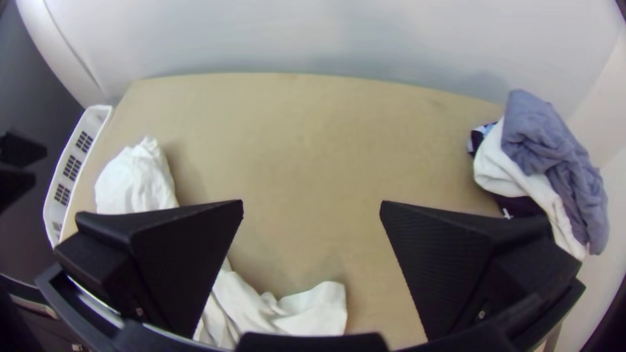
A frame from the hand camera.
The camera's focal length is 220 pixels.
[INFO] the spot at (434, 66)/the spot at (415, 148) closer to camera: The spot at (415, 148).
[INFO] 3D dist the spot at (409, 226) to the spot at (142, 26): 678 mm.
[INFO] the spot at (409, 226) depth (from camera): 80 mm.
[INFO] sensor-to-spot at (212, 328) distance: 210 mm.
[INFO] Distance (the spot at (434, 66), the spot at (212, 328)): 614 mm.
[INFO] range offset the spot at (142, 26) behind the spot at (343, 227): 99 mm.
[INFO] distance camera to the spot at (296, 97): 417 mm.
